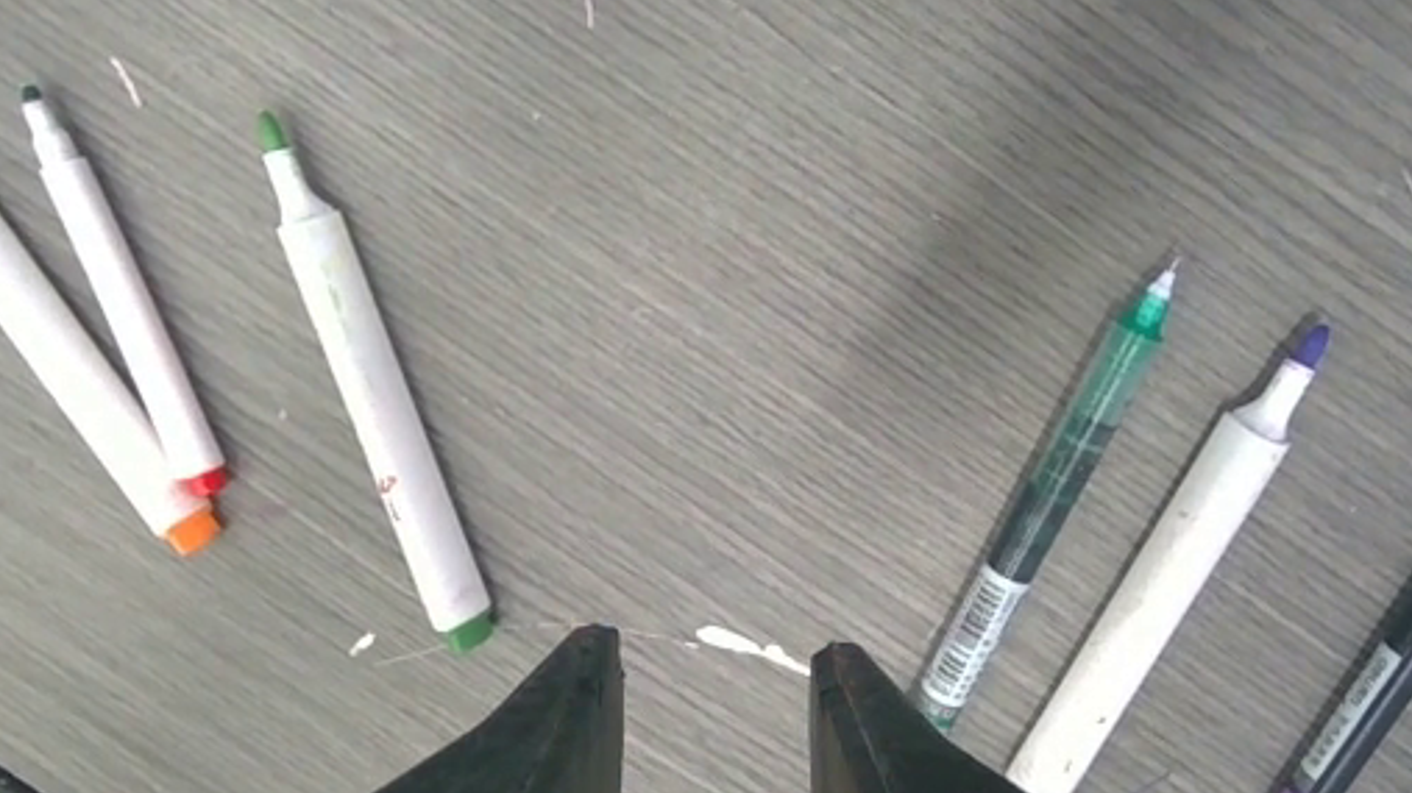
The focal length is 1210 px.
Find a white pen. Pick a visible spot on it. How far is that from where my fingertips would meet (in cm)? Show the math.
Where the fingertips would meet: pixel (710, 667), depth ≈ 14.9 cm
White pen: pixel (154, 365), depth ≈ 24.7 cm
Forward = object depth − fingertip depth = 24.7 − 14.9 = 9.8 cm
Right of the fingertips ≈ -11.6 cm
Down from the fingertips ≈ -5.0 cm
Total distance = √(forward² + right² + down²) = √(9.8² + (-11.6)² + (-5.0)²) = 16.0 cm
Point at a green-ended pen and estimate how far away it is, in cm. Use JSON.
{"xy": [1120, 354], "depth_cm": 21.0}
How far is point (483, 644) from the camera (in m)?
0.26
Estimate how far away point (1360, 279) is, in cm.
20.5
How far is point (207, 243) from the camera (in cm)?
24.2
